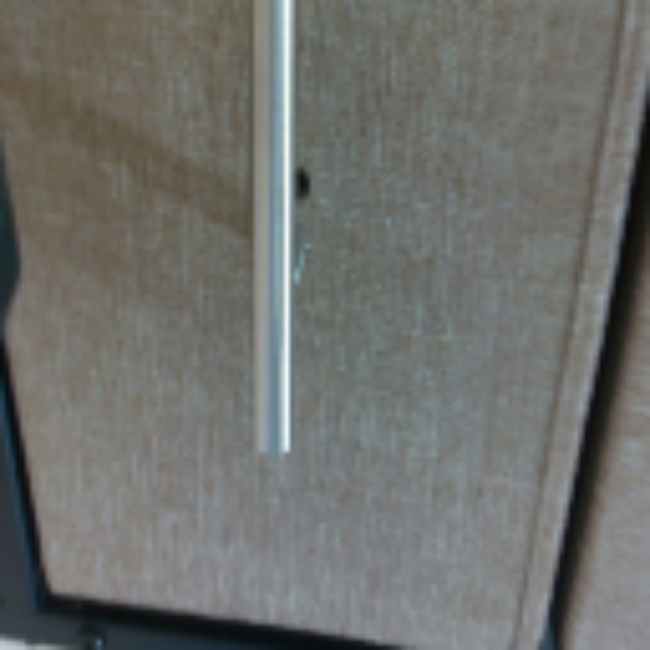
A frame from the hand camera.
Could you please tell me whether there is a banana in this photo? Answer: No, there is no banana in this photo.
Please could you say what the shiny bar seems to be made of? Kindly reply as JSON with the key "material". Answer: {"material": "metal"}
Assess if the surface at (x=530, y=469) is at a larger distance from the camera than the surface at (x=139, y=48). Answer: yes
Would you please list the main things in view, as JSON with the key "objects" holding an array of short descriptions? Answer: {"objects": ["shiny silver bar", "brown panel with a woven-looking texture", "small dark hole or spot beside the bar", "black edging around the panel", "part of another brown surface at the right"]}
